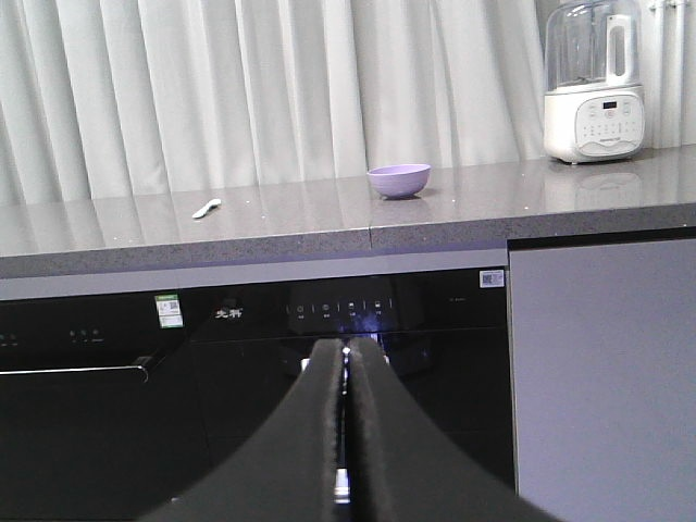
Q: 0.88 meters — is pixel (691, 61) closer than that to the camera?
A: No
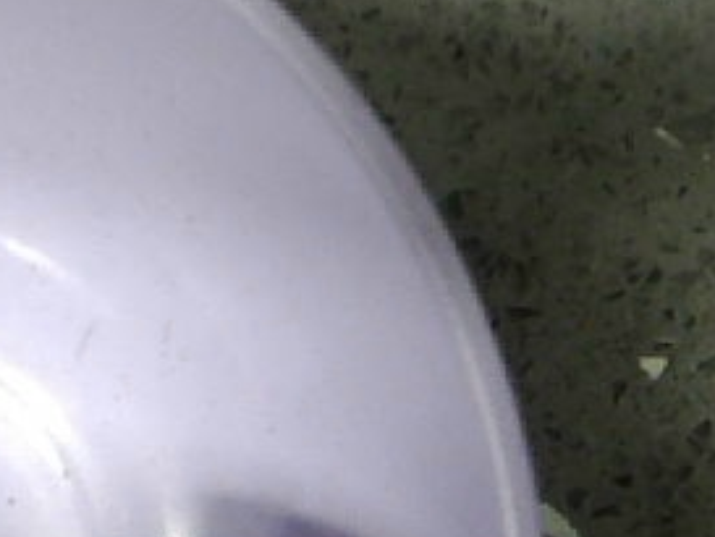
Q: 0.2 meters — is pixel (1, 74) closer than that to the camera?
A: Yes
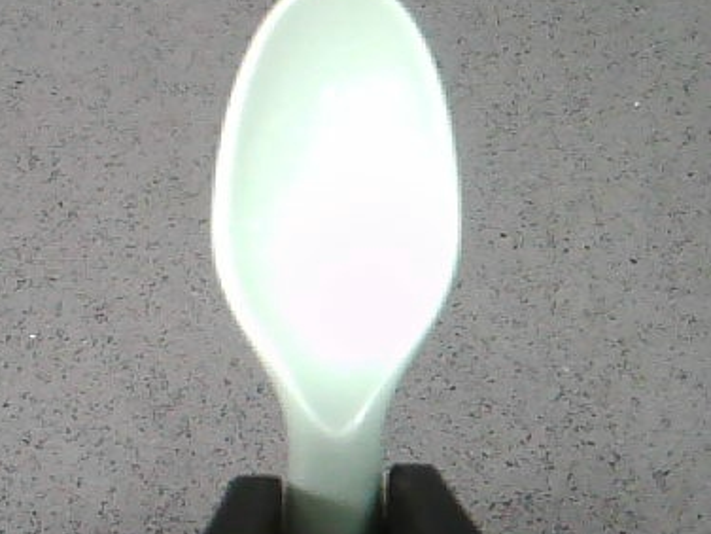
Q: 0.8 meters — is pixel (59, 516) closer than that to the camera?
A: Yes
